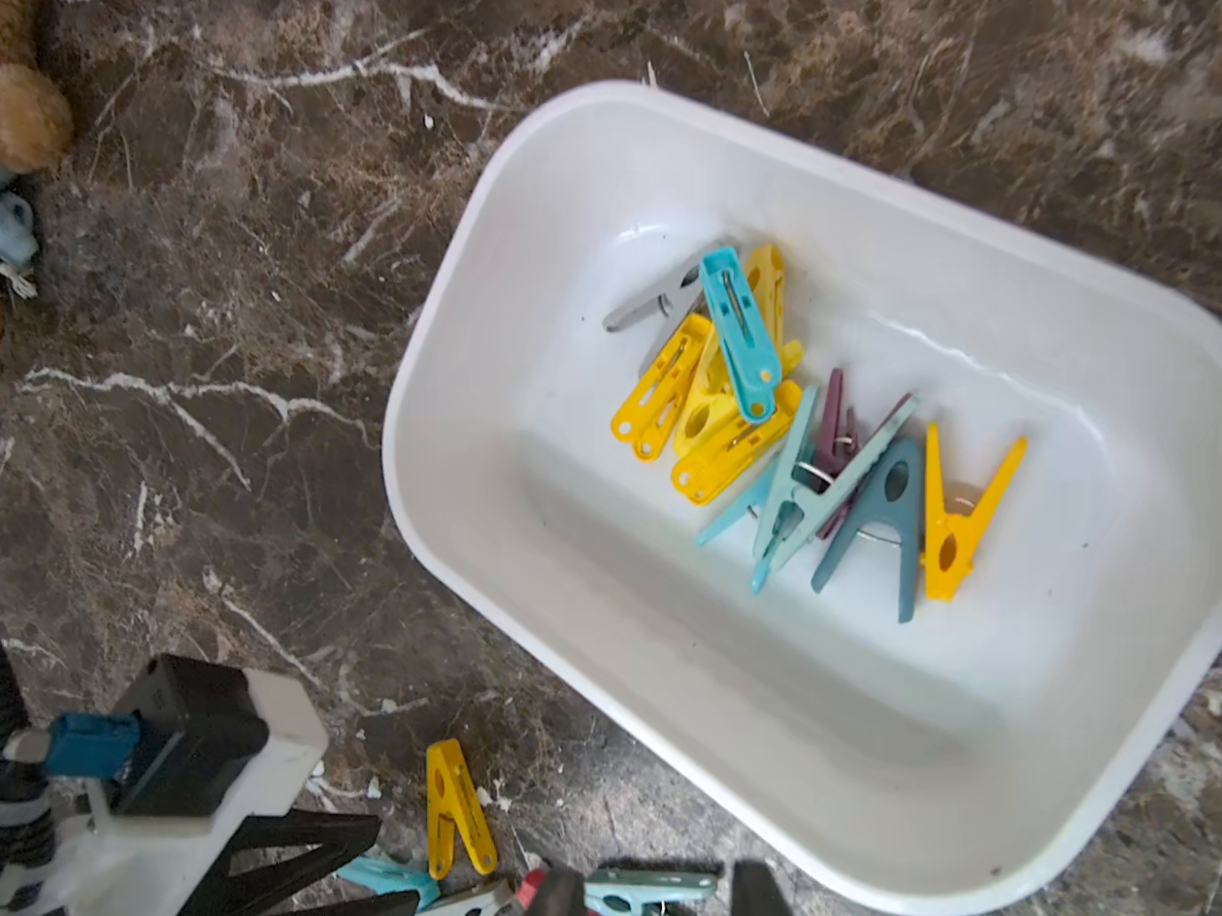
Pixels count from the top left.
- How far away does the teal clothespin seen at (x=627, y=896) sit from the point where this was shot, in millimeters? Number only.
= 257
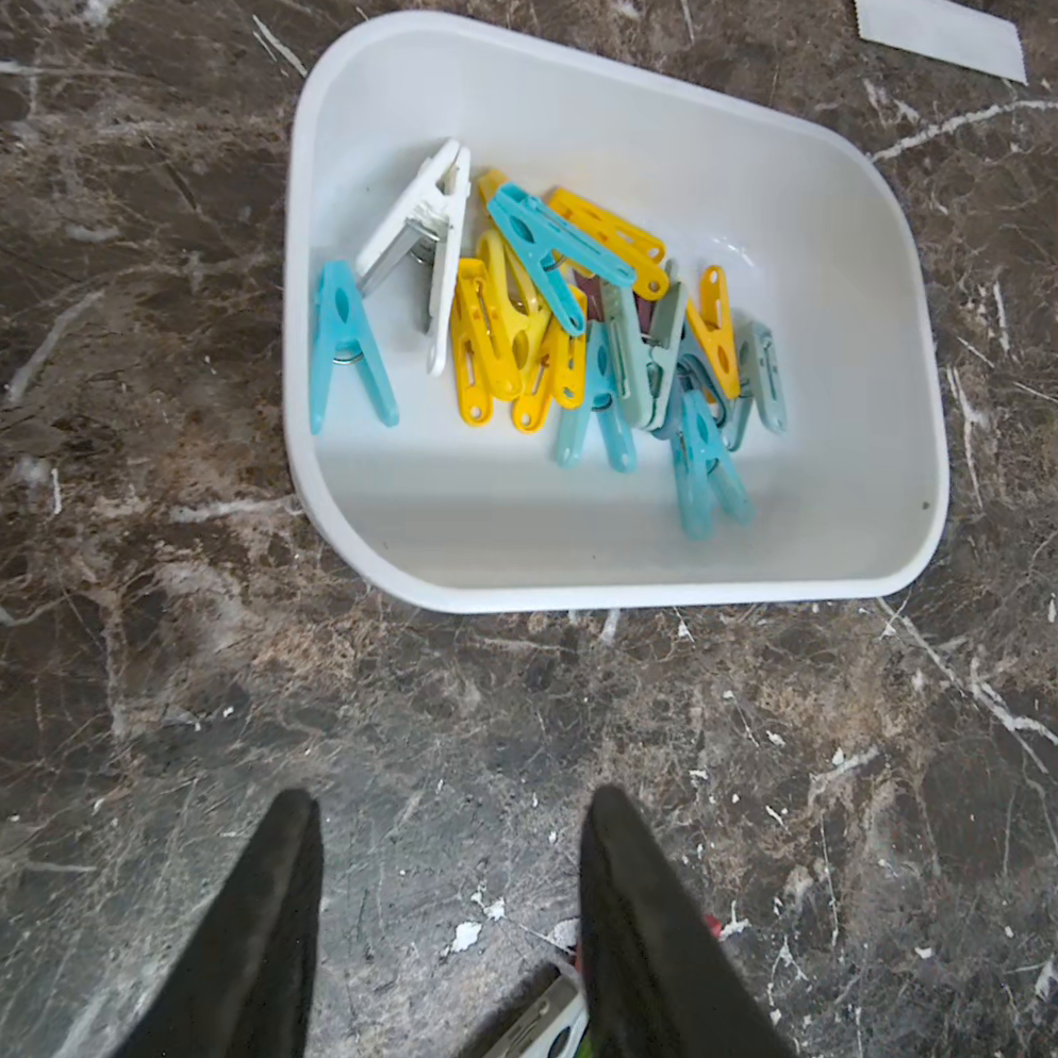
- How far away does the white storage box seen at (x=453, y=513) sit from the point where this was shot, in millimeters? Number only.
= 253
